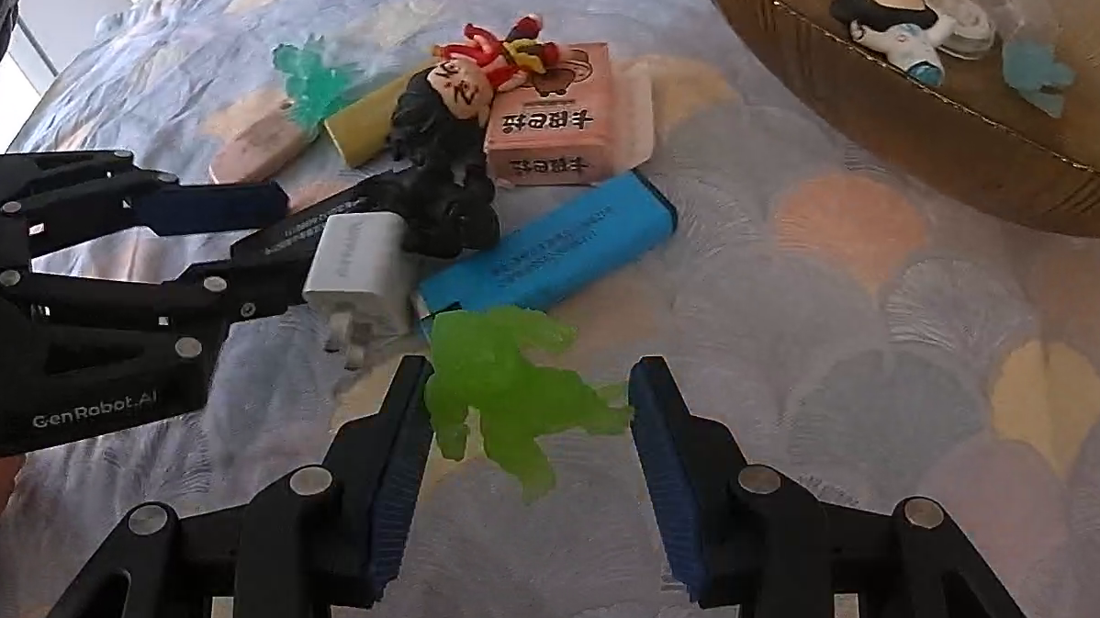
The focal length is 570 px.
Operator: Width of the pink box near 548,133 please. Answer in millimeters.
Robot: 41 mm
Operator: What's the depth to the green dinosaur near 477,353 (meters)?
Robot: 0.112 m
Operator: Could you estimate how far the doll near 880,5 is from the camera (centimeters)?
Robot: 17.7 cm
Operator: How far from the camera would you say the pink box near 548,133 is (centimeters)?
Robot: 17.9 cm
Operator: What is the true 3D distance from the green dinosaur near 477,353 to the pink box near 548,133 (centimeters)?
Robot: 8.8 cm
